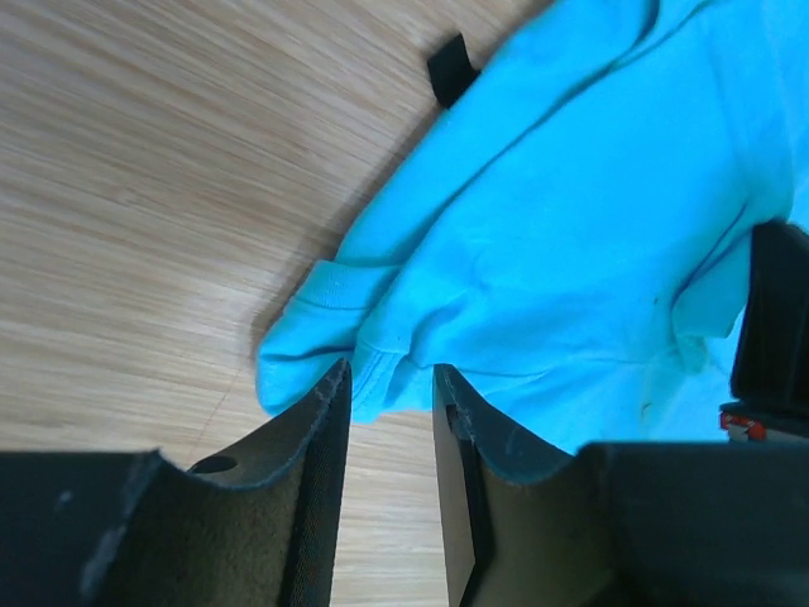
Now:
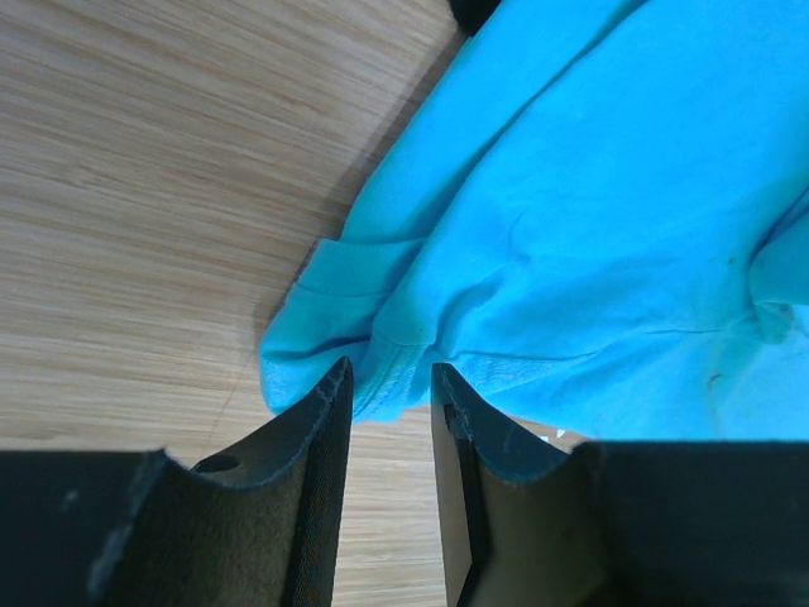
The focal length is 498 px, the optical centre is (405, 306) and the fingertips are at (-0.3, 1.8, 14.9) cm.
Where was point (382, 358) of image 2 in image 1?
[365, 364]
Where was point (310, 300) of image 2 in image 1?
[305, 310]
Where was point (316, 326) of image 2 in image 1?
[309, 334]
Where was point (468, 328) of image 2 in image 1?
[436, 343]
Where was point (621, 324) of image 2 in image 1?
[564, 349]
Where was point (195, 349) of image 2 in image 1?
[199, 351]
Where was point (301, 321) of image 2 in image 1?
[296, 329]
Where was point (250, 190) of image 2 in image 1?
[262, 217]
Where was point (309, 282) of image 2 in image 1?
[305, 295]
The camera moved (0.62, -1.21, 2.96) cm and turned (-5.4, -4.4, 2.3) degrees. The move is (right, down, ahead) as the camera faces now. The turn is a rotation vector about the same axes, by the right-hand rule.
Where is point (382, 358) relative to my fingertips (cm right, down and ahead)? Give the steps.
Same point in image 1: (365, 364)
Lens distortion: small
Corrected for the turn = (365, 364) rotated by (5.4, 4.4, -2.3) degrees = (405, 317)
Disparity in y = 317 - 358 = -41 px
Pixels from centre = 317 - 306 = 11 px
Depth = (focal length * move down - pixels from centre * move ahead) / disparity = (498 * (-1.21) - 11 * 2.96) / (-41) = (-602.58 - 32.56) / (-41) = -635.14 / (-41) = 15.5 cm
Right of the camera = (x - centre x) * depth / focal length = (382 - 405) * 15.5 / 498 = -0.7 cm
Down from the camera = (y - centre y) * depth / focal length = (358 - 306) * 15.5 / 498 = 1.6 cm
From the fingertips = (right, down, depth) - fingertips = (-0.7, 1.6, 15.5) - (-0.3, 1.8, 14.9) = (-0.4, -0.2, 0.6) cm
Between the fingers? maybe
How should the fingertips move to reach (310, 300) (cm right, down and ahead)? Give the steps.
Same point in image 1: (305, 310)
Lens distortion: small
Corrected for the turn = (305, 310) rotated by (5.4, 4.4, -2.3) degrees = (343, 266)
Disparity in y = 266 - 300 = -34 px
Pixels from centre = 266 - 306 = -40 px
Depth = (focal length * move down - pixels from centre * move ahead) / disparity = (498 * (-1.21) - (-40) * 2.96) / (-34) = (-602.58 - (-118.4)) / (-34) = -484.18 / (-34) = 14.2 cm
Right of the camera = (x - centre x) * depth / focal length = (310 - 405) * 14.2 / 498 = -2.7 cm
Down from the camera = (y - centre y) * depth / focal length = (300 - 306) * 14.2 / 498 = -0.2 cm
From the fingertips = (right, down, depth) - fingertips = (-2.7, -0.2, 14.2) - (-0.3, 1.8, 14.9) = (-2.4, -2.0, -0.7) cm
Between the fingers? maybe
